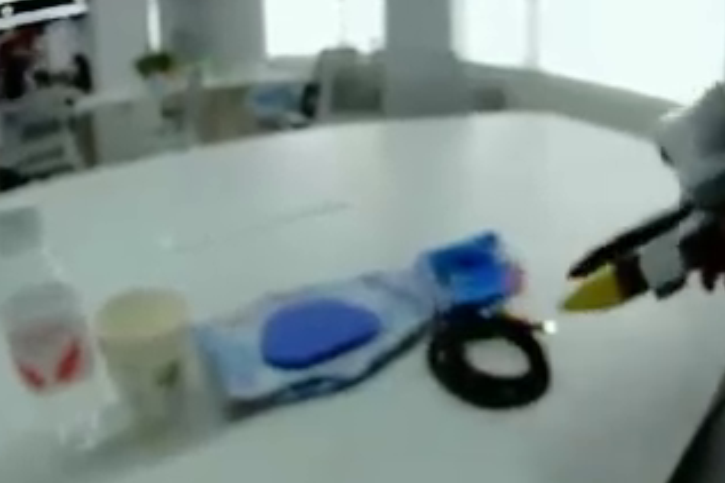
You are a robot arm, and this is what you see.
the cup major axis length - 9.7 cm
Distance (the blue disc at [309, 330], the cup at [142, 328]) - 15.5 cm
